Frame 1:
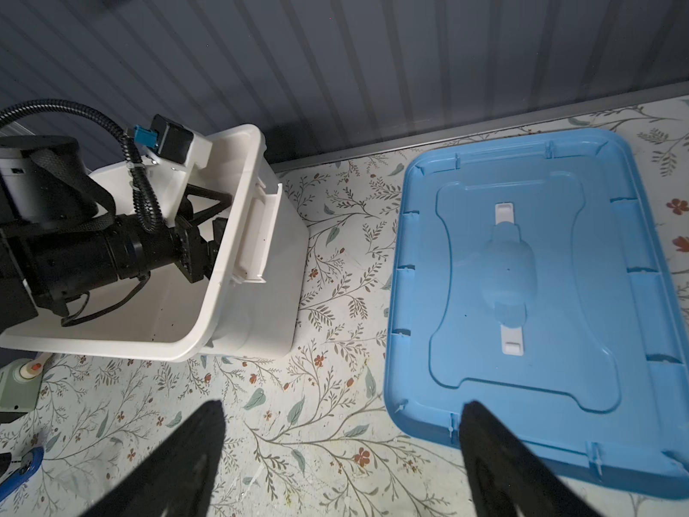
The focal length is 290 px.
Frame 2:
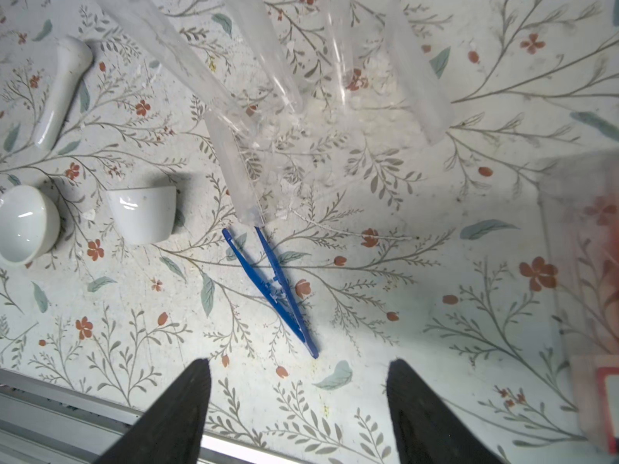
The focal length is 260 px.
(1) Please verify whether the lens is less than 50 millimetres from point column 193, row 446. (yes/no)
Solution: no
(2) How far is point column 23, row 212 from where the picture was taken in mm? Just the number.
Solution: 218
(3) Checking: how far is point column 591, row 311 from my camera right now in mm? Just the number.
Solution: 153
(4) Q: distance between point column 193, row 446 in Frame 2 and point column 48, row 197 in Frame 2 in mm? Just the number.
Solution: 277
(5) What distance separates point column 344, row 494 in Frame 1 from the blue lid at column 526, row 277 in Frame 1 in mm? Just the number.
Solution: 279
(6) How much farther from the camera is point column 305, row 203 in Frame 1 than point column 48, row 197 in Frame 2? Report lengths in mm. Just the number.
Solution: 244
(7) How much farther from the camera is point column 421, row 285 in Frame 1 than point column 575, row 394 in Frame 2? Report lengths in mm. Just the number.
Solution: 193
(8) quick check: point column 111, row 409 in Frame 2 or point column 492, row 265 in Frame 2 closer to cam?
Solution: point column 492, row 265 in Frame 2
